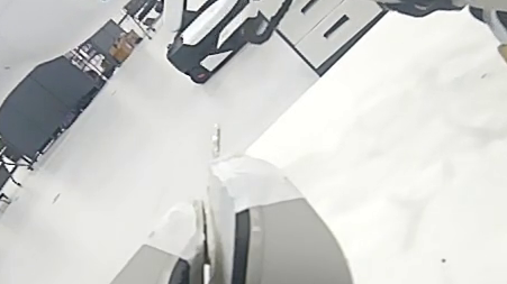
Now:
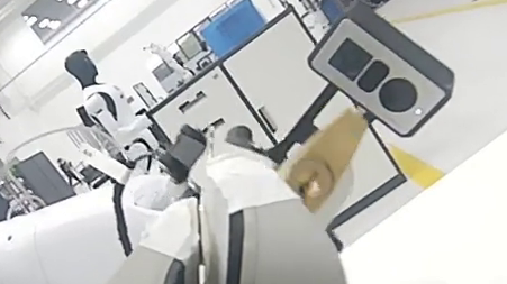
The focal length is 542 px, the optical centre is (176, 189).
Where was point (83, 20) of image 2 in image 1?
out of view
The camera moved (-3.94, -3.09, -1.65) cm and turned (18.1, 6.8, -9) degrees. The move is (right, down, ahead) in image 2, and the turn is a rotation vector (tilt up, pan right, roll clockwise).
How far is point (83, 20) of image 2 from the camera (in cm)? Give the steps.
Same point in image 1: out of view, so can't triangulate
Depth by eye ≈ 656.3 cm
